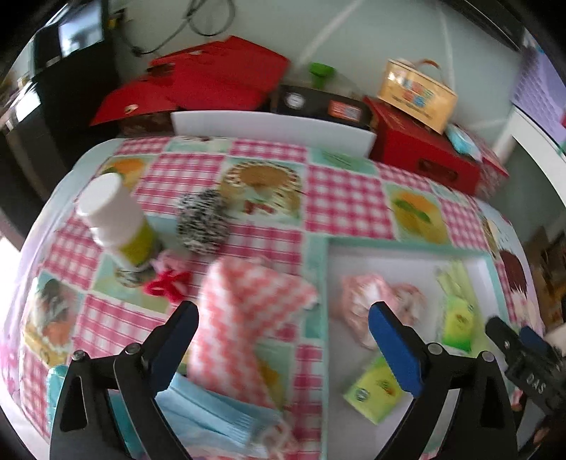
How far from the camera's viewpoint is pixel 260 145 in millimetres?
326

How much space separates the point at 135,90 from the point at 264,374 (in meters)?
0.67

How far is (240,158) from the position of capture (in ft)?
1.00

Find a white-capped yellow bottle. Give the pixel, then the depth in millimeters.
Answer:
(117, 222), 142 millimeters

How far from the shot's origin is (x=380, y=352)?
6.82 inches

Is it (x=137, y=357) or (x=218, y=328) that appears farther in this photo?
(x=218, y=328)

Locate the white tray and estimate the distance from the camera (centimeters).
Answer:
[353, 255], 22.7 centimeters

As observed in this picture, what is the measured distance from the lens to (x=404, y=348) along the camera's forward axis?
7.0 cm

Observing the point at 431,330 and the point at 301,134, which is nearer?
the point at 431,330

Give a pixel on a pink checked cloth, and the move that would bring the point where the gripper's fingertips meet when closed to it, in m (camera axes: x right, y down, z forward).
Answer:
[244,311], offset (-0.031, 0.022, 0.043)

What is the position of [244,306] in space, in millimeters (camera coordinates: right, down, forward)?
(-31, 53, 174)

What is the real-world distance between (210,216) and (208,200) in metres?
0.02

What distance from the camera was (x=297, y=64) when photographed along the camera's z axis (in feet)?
1.54

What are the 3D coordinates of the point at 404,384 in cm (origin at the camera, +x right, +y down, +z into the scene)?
(5.0, 5.7, 6.4)

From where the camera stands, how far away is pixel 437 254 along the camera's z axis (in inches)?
8.98

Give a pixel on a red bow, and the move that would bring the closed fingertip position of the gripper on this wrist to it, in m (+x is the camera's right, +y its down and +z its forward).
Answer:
(166, 285), offset (-0.108, 0.004, 0.049)

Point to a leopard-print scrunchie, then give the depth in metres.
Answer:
(203,220), 0.202 metres

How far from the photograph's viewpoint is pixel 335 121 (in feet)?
1.14

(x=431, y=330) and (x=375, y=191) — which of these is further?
(x=375, y=191)

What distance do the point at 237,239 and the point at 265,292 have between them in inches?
3.10

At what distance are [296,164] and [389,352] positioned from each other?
28.2 cm

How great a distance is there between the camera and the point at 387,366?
0.473 ft
